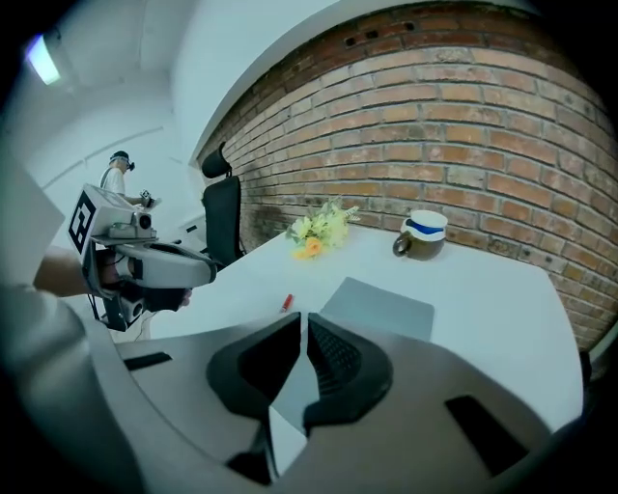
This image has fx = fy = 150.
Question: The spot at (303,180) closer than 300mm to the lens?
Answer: Nope.

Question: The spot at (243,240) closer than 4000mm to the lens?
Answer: Yep.

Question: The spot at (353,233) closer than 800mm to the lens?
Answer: Yep.

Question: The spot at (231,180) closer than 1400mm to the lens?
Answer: Yep.

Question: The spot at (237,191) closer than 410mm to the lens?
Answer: Nope.

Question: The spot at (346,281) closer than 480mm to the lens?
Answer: Yep.

